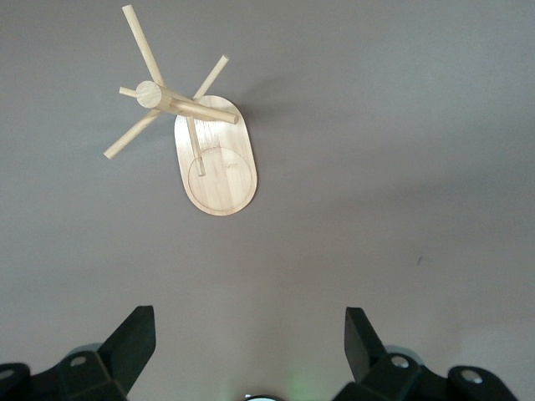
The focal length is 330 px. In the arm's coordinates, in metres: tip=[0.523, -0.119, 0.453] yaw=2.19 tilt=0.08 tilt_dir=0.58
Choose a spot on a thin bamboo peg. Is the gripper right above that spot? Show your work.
Thin bamboo peg: at (132, 20)
Spot straight below the gripper: (265, 197)
Gap right in the image ≈ -0.118 m
Gap up in the image ≈ 0.213 m
Image right, in the arm's axes = (cos(yaw), sin(yaw)) = (cos(2.19), sin(2.19)) = (-0.580, 0.814)
Image up, in the arm's axes = (-sin(yaw), cos(yaw)) = (-0.814, -0.580)
Move = gap right × image right + gap up × image up = -0.118 × (-0.580, 0.814) + 0.213 × (-0.814, -0.580) = (-0.105, -0.220) m
New position = tip + move = (0.523, -0.119) + (-0.105, -0.220) = (0.418, -0.339) m
Length of the move = √((-0.105)² + (-0.220)²) = 0.244 m
Lined up (within 0.02 m)? 0.244 ≥ 0.02, so no
